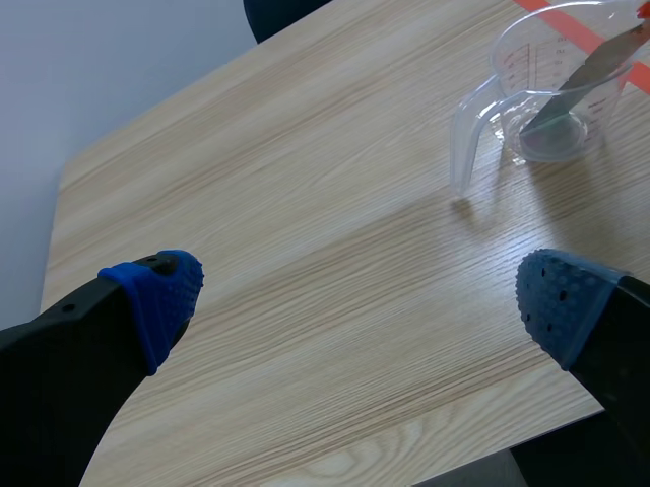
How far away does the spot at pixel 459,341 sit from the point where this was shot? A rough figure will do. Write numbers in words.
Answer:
twenty-eight centimetres
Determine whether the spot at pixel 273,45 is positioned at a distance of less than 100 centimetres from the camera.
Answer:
yes
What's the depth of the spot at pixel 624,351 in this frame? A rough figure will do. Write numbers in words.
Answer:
eight centimetres
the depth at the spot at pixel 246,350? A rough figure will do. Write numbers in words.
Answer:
thirty-four centimetres
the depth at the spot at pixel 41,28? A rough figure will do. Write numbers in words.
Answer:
fifty-eight centimetres
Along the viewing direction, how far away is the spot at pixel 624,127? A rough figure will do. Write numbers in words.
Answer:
thirty-one centimetres
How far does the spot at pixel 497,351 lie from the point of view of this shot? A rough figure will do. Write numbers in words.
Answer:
twenty-seven centimetres
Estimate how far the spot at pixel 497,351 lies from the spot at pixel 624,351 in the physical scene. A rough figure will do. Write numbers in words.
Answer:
twenty-one centimetres
